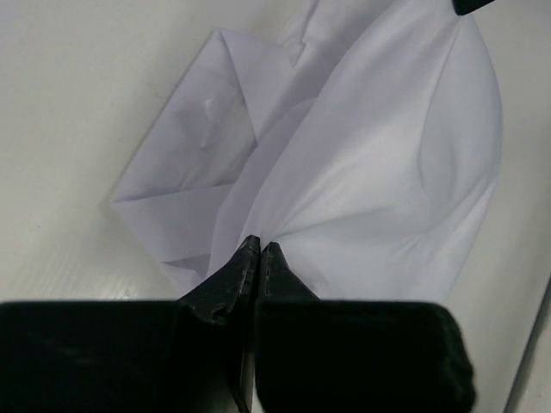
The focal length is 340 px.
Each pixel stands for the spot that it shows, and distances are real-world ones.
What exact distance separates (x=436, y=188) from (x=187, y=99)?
0.179 m

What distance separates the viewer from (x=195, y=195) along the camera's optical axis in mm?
247

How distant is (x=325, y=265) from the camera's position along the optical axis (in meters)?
0.167

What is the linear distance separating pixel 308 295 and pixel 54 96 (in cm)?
22.5

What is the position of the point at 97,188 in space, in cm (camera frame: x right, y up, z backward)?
(-12.1, 1.4, -22.8)

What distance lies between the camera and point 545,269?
37.8 cm

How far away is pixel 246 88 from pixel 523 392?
0.427 meters

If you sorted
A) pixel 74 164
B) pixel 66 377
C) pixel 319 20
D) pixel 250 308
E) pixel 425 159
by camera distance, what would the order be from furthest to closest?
pixel 319 20, pixel 74 164, pixel 425 159, pixel 250 308, pixel 66 377

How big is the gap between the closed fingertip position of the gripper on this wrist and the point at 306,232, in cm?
2.1

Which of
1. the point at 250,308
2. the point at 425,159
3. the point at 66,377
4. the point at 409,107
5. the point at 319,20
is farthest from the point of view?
the point at 319,20

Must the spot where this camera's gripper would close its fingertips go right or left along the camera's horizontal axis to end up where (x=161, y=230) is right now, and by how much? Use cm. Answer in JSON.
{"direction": "left", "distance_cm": 7.5}

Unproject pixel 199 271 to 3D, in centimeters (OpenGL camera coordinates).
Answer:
(-5.6, -4.6, -24.9)

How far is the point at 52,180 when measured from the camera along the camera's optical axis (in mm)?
220

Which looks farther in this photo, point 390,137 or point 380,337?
point 390,137

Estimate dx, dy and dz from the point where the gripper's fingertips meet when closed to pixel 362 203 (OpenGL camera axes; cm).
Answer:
(4.6, 2.0, -0.7)

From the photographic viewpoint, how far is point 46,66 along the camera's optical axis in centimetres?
21.6

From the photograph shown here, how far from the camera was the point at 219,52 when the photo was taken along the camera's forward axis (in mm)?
252

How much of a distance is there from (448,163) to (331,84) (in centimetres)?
9.5

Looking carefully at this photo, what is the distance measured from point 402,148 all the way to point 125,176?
176 millimetres

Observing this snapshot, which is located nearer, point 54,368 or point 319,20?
point 54,368

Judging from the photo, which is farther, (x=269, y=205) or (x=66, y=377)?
(x=269, y=205)

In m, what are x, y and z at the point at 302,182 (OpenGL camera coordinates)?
(0.012, 0.011, -0.145)

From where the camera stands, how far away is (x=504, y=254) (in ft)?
1.171

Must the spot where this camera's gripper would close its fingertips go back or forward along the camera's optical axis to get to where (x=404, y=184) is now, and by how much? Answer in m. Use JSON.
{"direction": "forward", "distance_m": 0.021}

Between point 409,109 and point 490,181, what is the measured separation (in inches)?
4.85

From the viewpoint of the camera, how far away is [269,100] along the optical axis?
0.871 ft

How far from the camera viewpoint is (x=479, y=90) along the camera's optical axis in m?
0.216
